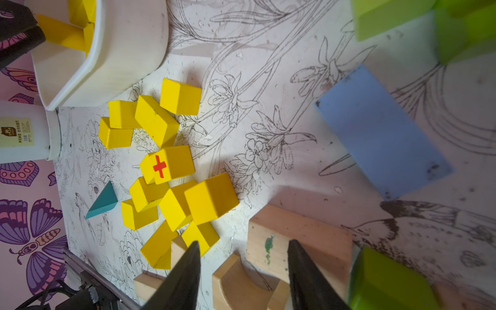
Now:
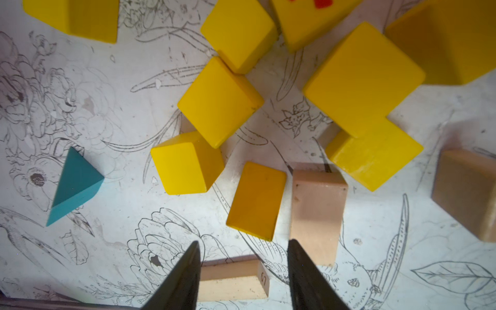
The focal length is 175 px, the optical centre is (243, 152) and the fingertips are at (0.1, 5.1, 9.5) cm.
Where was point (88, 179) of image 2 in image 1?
[110, 200]
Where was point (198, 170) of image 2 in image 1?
[133, 219]
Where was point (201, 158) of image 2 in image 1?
[135, 213]
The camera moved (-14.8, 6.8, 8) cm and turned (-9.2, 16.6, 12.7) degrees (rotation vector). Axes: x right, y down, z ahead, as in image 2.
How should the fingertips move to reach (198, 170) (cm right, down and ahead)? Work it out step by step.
In image 1: (133, 219)
Lens distortion: small
Corrected for the turn = (133, 219) rotated by (9.2, -16.6, -12.7) degrees = (76, 233)
Shift in x = 76 − 198 = -122 px
Pixels from centre = 76 − 243 = -167 px
Depth = (focal length × move right − pixels from centre × move ahead) / shift = (175 × (-14.8) − (-167) × 8) / (-122) = (-2590 − (-1336)) / (-122) = -1254 / (-122) = 10.3 cm
Right of the camera = (x − centre x) × depth / focal length = (198 − 243) × 10.3 / 175 = -2.6 cm
Down from the camera = (y − centre y) × depth / focal length = (170 − 152) × 10.3 / 175 = 1.1 cm
Offset = (right, down, depth) − fingertips = (-2.6, 1.1, 10.3) − (0.1, 5.1, 9.5) = (-2.7, -4.0, 0.8) cm
Would closing now pinch that exact spot? no
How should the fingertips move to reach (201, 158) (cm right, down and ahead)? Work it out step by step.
In image 1: (135, 213)
Lens distortion: small
Corrected for the turn = (135, 213) rotated by (9.2, -16.6, -12.7) degrees = (76, 226)
Shift in x = 76 − 201 = -125 px
Pixels from centre = 76 − 243 = -167 px
Depth = (focal length × move right − pixels from centre × move ahead) / shift = (175 × (-14.8) − (-167) × 8) / (-125) = (-2590 − (-1336)) / (-125) = -1254 / (-125) = 10.0 cm
Right of the camera = (x − centre x) × depth / focal length = (201 − 243) × 10.0 / 175 = -2.4 cm
Down from the camera = (y − centre y) × depth / focal length = (158 − 152) × 10.0 / 175 = 0.3 cm
Offset = (right, down, depth) − fingertips = (-2.4, 0.3, 10.0) − (0.1, 5.1, 9.5) = (-2.5, -4.8, 0.5) cm
Would closing now pinch that exact spot? no
